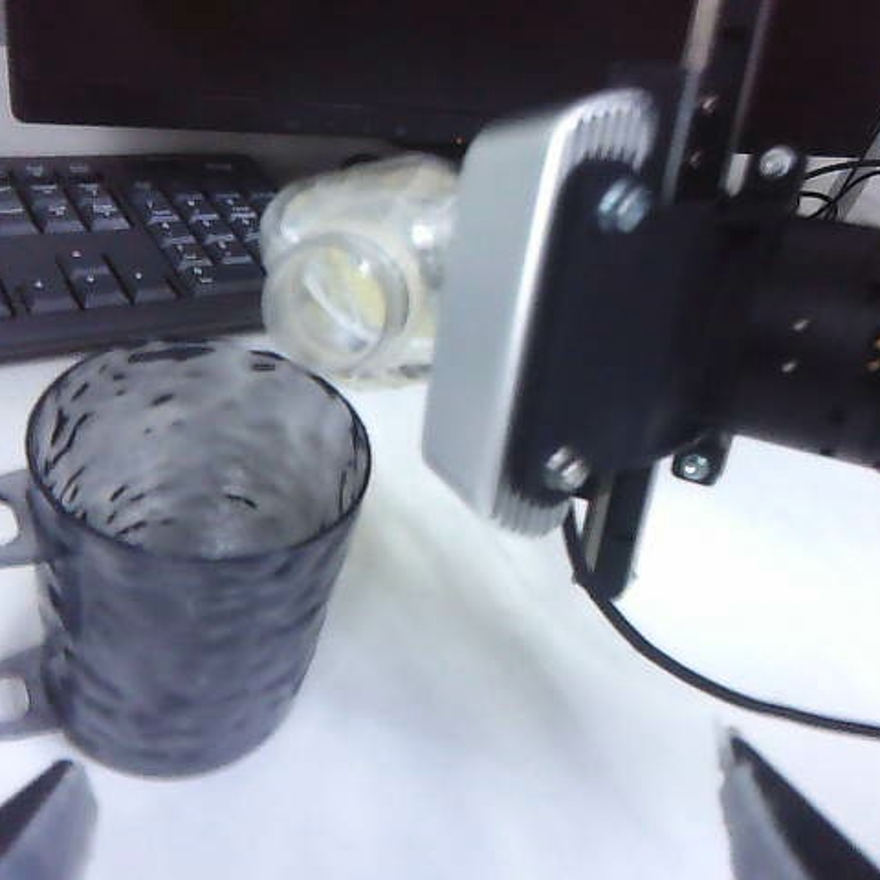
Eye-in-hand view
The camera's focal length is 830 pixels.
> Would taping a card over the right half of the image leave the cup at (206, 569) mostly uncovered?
yes
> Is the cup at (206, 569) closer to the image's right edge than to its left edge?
no
